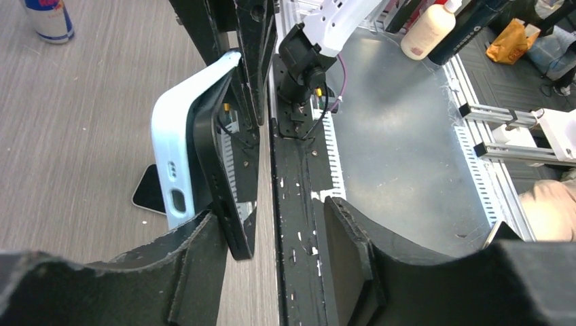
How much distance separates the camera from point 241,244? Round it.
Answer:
13 centimetres from the camera.
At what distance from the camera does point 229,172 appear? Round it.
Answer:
12 centimetres or so.
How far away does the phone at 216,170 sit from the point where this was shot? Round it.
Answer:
I'd say 10 centimetres.
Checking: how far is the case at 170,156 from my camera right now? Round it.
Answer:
10 centimetres or so.
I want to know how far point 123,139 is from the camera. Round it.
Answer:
Point 123,139 sits about 45 centimetres away.
